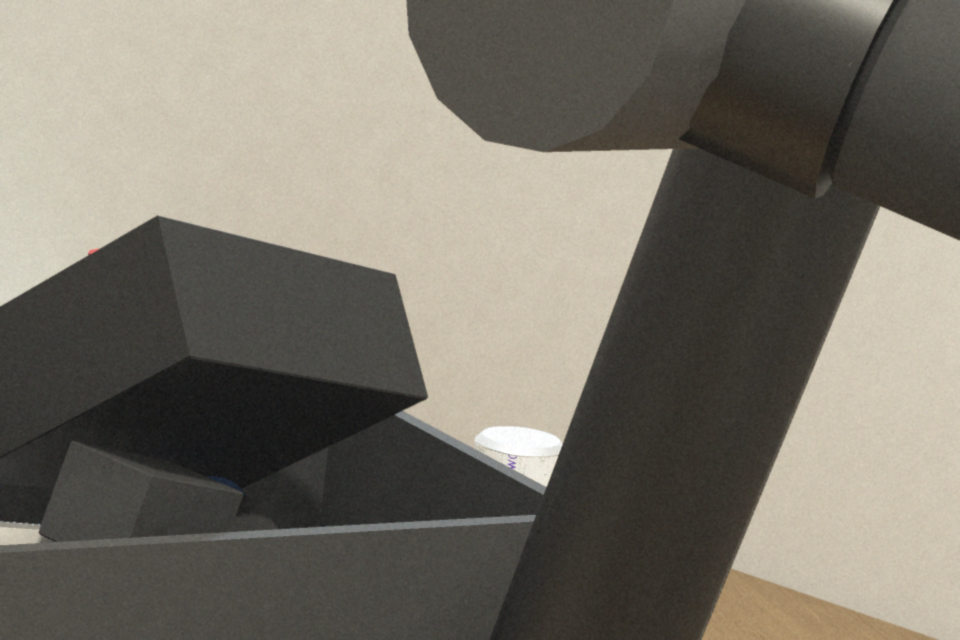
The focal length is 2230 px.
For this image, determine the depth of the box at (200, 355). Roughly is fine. 948 mm
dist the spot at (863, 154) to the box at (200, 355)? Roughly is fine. 421 mm
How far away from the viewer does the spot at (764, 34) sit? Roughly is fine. 590 mm
